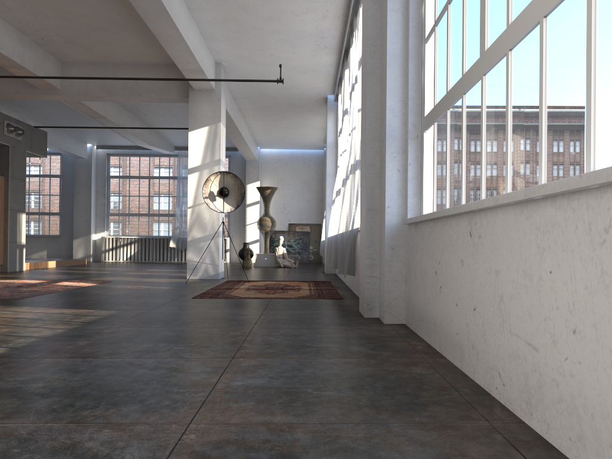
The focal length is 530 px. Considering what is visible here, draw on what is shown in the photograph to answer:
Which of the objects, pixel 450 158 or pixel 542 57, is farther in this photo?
pixel 450 158

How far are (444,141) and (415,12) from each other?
140cm

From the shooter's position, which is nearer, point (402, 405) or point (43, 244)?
point (402, 405)

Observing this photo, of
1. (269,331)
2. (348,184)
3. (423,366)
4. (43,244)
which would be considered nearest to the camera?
(423,366)

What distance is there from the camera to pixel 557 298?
1.72 meters

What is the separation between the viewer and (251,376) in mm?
2606

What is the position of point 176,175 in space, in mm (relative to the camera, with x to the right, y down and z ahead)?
(-5325, -2292, 18471)

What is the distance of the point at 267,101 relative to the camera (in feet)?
40.3

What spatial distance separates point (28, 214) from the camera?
1826 centimetres

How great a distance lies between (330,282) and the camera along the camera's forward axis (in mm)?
9120

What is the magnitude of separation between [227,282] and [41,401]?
22.0 ft

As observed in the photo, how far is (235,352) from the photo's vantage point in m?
3.19

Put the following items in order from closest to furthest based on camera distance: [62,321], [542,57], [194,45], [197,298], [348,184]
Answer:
[542,57]
[62,321]
[197,298]
[348,184]
[194,45]

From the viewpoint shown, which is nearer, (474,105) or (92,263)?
(474,105)

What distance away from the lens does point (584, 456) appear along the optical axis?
1.55m

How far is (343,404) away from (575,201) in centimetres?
119

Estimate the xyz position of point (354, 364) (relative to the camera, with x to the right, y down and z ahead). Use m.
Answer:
(0.14, 0.68, 2.89)

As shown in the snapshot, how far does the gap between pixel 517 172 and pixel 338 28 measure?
257 inches

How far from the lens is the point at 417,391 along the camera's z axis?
238cm

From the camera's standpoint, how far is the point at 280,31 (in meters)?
8.24

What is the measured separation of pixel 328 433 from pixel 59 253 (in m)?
18.9

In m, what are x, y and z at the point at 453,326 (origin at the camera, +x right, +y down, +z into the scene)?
(0.70, 0.48, 2.95)

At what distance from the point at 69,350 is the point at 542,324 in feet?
8.88
